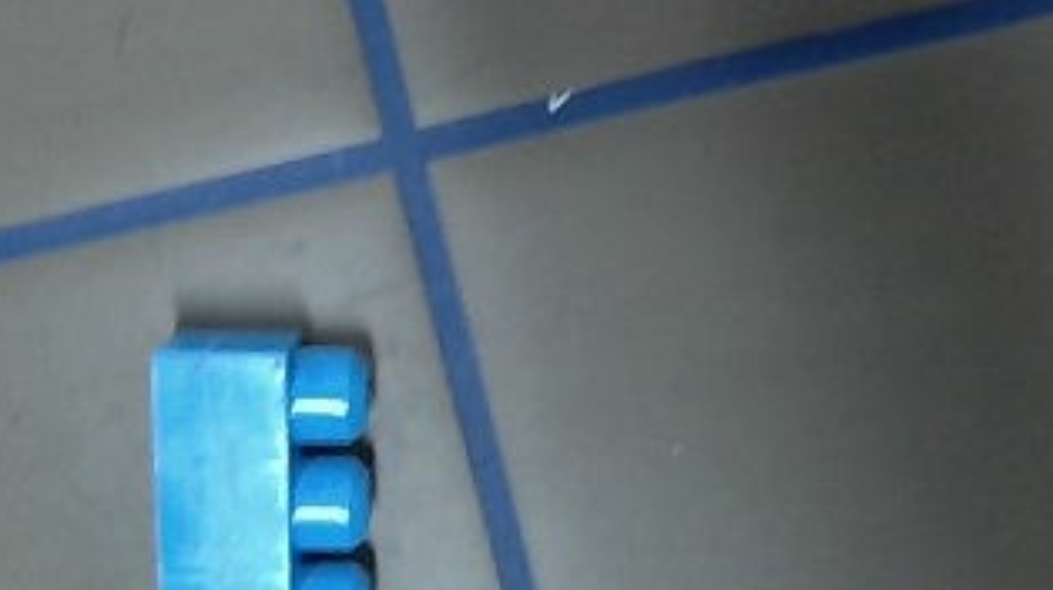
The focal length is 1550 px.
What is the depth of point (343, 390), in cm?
42.7
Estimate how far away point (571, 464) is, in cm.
45.5
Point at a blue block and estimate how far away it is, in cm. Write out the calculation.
Position in the image: (256, 410)
Edge pixels: (154, 506), (369, 500)
Size in the image = sqrt((369 - 154)^2 + (506 - 500)^2) = 215 px
Physical size: about 5.9 cm
Depth = focal length * physical size / size in the image = 1550 * 5.9 / 215 = 42.5 cm
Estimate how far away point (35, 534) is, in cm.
46.4
